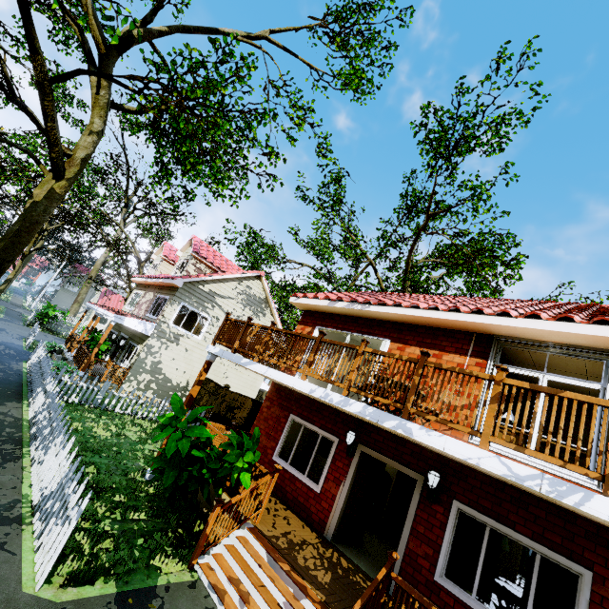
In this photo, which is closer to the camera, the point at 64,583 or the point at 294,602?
the point at 64,583

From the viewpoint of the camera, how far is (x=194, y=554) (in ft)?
18.1

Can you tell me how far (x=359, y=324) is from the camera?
382 inches

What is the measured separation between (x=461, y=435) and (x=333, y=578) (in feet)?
12.2

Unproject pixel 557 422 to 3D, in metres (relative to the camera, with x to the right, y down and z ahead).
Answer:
(7.64, 3.58, 9.21)

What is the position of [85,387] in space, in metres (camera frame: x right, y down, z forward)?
(-8.22, 3.12, 11.41)

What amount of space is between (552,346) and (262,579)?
7.04 m

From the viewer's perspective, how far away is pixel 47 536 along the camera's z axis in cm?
450

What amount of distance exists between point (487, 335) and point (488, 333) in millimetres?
65

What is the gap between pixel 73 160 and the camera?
797cm

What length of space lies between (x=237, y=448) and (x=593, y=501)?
17.8 feet

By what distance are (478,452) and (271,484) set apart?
454 cm

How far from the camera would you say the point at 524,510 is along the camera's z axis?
535 centimetres

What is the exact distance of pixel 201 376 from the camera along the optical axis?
8.73 metres

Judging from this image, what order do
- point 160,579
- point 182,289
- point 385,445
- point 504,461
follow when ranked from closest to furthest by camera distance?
1. point 504,461
2. point 160,579
3. point 385,445
4. point 182,289

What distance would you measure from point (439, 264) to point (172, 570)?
19.5 m

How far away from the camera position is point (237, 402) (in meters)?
15.9

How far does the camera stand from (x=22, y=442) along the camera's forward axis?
24.1ft

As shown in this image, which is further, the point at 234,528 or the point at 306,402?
the point at 306,402

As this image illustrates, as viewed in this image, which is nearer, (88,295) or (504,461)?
(504,461)

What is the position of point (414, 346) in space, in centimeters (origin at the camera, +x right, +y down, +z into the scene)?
(294, 113, 814)

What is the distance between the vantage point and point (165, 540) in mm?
5863

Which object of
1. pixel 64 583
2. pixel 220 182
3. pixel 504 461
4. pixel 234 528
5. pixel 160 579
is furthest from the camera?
pixel 220 182
